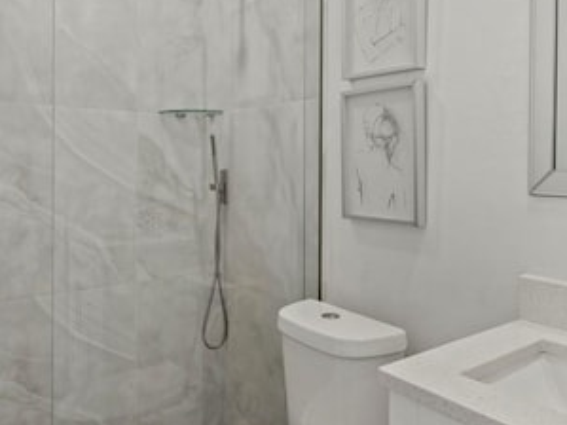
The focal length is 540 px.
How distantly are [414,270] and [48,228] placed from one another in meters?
1.31

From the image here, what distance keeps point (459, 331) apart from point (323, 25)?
42.1 inches

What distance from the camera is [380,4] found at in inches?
61.0

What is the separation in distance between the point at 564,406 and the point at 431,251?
20.2 inches

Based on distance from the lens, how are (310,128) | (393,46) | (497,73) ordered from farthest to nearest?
(310,128)
(393,46)
(497,73)

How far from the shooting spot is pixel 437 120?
4.68ft

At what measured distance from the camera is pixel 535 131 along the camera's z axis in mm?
1203

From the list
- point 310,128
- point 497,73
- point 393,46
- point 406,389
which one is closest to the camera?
point 406,389

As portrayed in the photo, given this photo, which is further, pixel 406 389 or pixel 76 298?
pixel 76 298

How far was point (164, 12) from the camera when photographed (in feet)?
5.27

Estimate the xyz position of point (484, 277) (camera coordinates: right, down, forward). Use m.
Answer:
(0.50, 0.16, 1.34)

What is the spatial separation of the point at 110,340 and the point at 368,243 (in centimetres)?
85

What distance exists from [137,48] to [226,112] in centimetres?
33

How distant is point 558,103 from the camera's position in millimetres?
1166

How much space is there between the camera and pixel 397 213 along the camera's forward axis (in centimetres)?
155

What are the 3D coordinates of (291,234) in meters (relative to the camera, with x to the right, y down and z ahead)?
(0.03, 0.07, 1.85)

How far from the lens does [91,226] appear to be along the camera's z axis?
5.68 ft

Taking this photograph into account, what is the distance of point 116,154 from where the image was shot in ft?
5.61

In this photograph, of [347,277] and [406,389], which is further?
[347,277]

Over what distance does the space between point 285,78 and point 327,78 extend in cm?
14

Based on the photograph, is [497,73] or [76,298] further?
[76,298]

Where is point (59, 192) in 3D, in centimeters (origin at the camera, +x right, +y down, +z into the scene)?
(-71, -7, 174)

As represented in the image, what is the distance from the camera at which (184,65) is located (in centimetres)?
164
